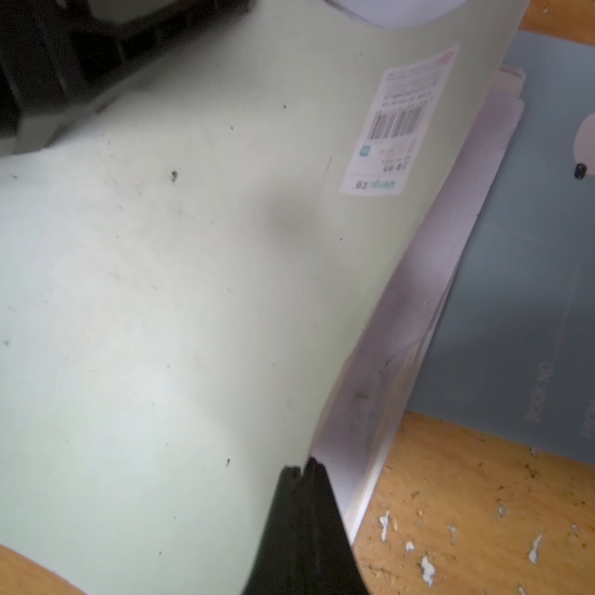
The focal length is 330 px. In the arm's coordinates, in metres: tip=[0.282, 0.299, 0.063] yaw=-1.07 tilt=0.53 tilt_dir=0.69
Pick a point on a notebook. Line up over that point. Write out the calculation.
Notebook: at (594, 354)
Where the gripper would land: (304, 426)
Gap right in the image ≈ 0.116 m
Gap up in the image ≈ 0.031 m
Image right, in the arm's axes = (cos(yaw), sin(yaw)) = (cos(-1.07), sin(-1.07)) = (0.480, -0.877)
Image up, in the arm's axes = (-sin(yaw), cos(yaw)) = (0.877, 0.480)
Move = gap right × image right + gap up × image up = 0.116 × (0.480, -0.877) + 0.031 × (0.877, 0.480) = (0.083, -0.087) m
New position = tip + move = (0.282, 0.299) + (0.083, -0.087) = (0.365, 0.212) m
Distance to move = √(0.083² + (-0.087)²) = 0.120 m
Lined up before the move (within 0.02 m)? 0.120 ≥ 0.02, so no
